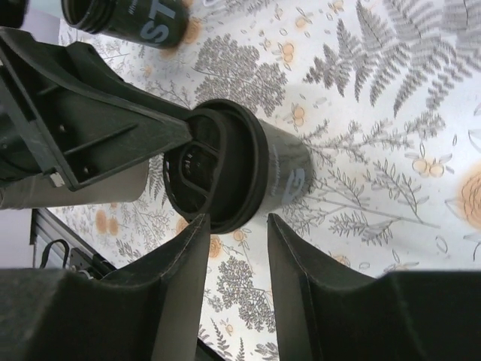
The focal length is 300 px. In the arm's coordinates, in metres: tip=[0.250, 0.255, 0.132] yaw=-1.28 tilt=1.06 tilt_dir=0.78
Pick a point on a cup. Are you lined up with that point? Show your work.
Cup: at (270, 173)
Going straight down, the gripper lands at: (333, 208)
Error right in the image ≈ -0.008 m
Error up in the image ≈ 0.025 m
Image right, in the arm's axes = (cos(yaw), sin(yaw)) = (cos(-1.28), sin(-1.28)) = (0.287, -0.958)
Image up, in the arm's axes = (-sin(yaw), cos(yaw)) = (0.958, 0.287)
Move = error right × image right + error up × image up = -0.008 × (0.287, -0.958) + 0.025 × (0.958, 0.287) = (0.022, 0.015) m
Target = tip + move = (0.250, 0.255) + (0.022, 0.015) = (0.272, 0.270) m
Distance to move = √(0.022² + 0.015²) = 0.027 m
Lined up (within 0.02 m)? 0.027 ≥ 0.02, so no
